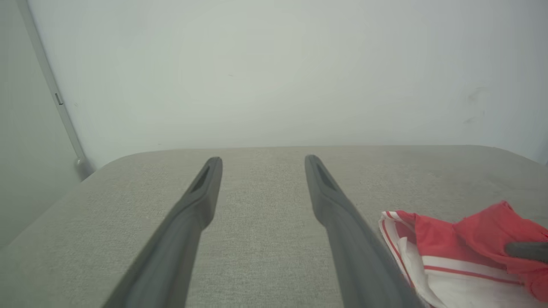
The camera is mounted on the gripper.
point x=156, y=266 depth from viewpoint - 6 centimetres
camera range to point x=455, y=296 - 19 centimetres
camera depth of point x=63, y=75 - 61 centimetres
point x=370, y=95 depth (from camera) - 69 centimetres
estimated depth of point x=166, y=26 - 57 centimetres
distance camera to point x=229, y=81 - 64 centimetres
real distance point x=166, y=26 to point x=370, y=95 - 65 centimetres
